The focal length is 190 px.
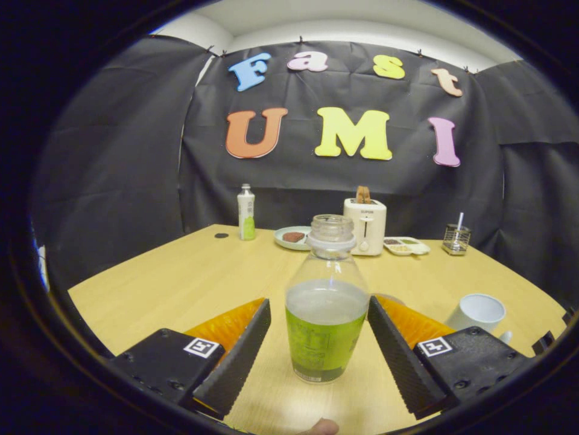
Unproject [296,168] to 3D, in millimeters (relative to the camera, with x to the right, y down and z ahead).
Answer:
(26, -246, 836)

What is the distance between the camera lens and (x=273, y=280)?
1.300 ft

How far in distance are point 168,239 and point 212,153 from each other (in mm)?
561

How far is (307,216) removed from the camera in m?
0.844

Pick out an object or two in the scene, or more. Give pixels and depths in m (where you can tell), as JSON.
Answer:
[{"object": "small dark disc", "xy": [220, 235], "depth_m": 0.743}, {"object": "white cup", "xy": [479, 313]}, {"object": "white toaster", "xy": [365, 225], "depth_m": 0.513}, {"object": "divided snack tray", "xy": [405, 244], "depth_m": 0.576}, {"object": "small glass jar", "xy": [456, 238]}, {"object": "wooden table", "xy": [178, 283], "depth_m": 0.339}]

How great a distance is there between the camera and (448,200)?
68.2 centimetres

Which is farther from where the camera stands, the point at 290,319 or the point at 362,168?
the point at 362,168

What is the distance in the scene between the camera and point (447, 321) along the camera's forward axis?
0.147 metres

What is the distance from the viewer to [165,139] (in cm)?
78.9

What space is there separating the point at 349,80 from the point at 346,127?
36.5 cm

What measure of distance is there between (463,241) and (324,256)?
0.650 meters

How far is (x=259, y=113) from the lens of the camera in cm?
85.4

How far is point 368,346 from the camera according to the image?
187mm

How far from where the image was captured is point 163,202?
0.852m

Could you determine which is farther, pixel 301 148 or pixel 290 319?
pixel 301 148

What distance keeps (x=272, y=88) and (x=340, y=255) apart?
110.1cm

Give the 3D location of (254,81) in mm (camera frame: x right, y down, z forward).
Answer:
(-242, -900, 844)

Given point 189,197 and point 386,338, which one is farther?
point 189,197
